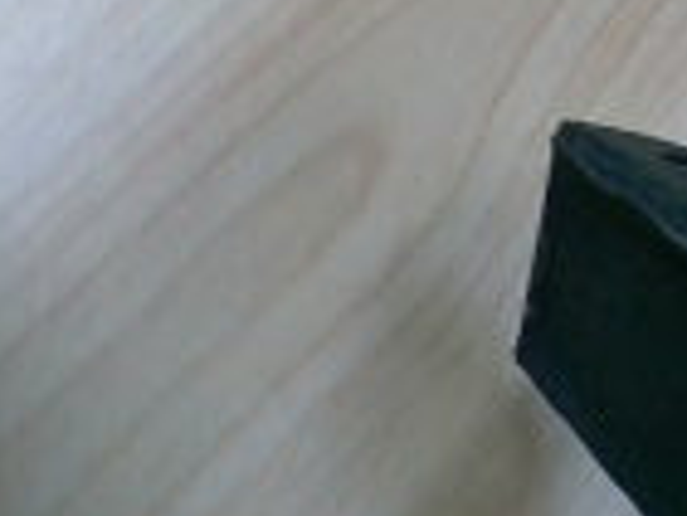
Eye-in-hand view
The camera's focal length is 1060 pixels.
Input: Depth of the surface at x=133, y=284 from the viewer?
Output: About 11 cm.
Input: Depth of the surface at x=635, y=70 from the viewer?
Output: About 13 cm.
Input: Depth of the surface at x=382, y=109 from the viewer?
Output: About 12 cm.
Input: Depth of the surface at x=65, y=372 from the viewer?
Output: About 11 cm.
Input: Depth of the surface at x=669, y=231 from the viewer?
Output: About 8 cm.
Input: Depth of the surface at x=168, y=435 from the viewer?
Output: About 11 cm.
